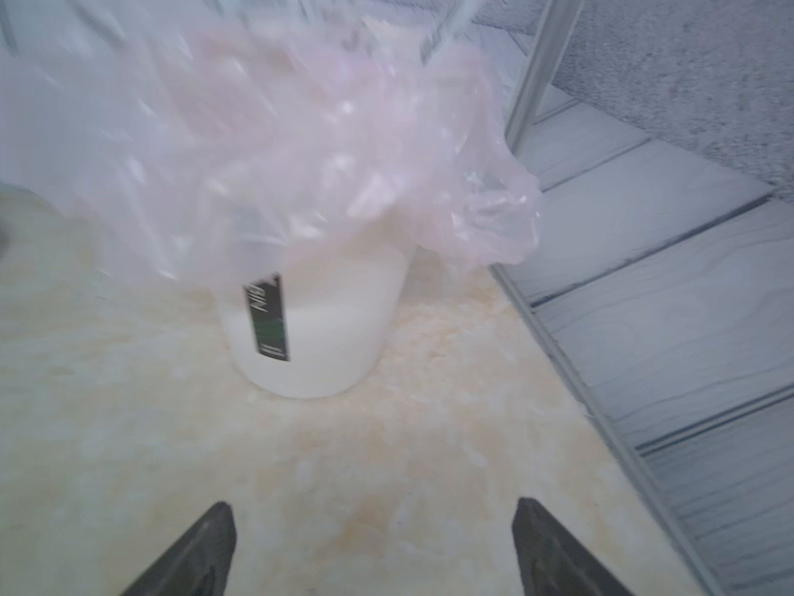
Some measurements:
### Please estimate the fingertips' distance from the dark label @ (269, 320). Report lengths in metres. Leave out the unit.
0.141

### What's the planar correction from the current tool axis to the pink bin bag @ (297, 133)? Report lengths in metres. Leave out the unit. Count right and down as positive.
[-0.027, -0.089]

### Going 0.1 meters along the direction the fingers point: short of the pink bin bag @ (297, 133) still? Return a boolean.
false

